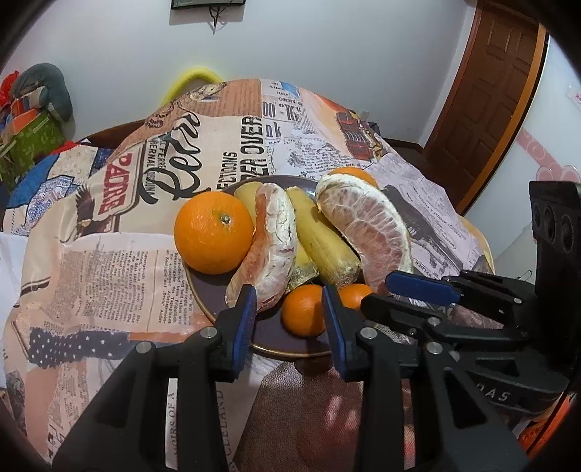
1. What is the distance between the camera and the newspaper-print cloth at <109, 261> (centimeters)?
The camera is 14.7 cm from the newspaper-print cloth at <109, 261>.
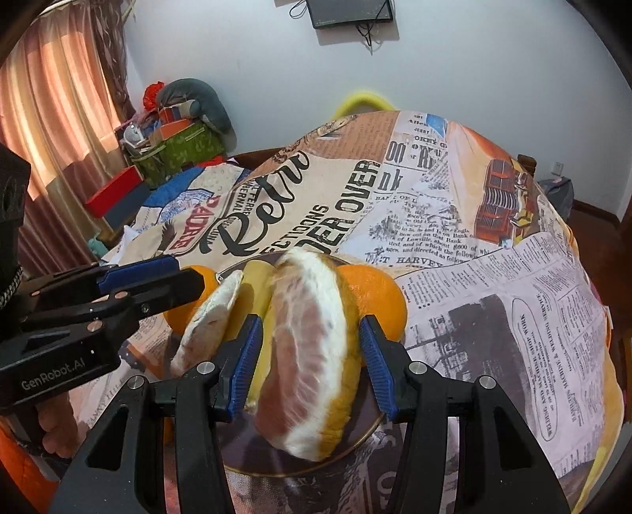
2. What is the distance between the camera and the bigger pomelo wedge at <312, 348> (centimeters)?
The camera is 9.4 cm from the bigger pomelo wedge at <312, 348>.
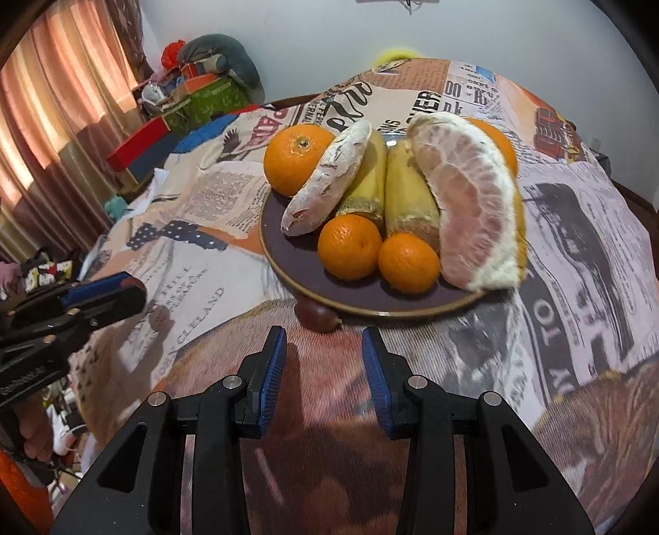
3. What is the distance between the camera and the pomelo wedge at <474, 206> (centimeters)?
The camera is 11.0 cm from the pomelo wedge at <474, 206>.
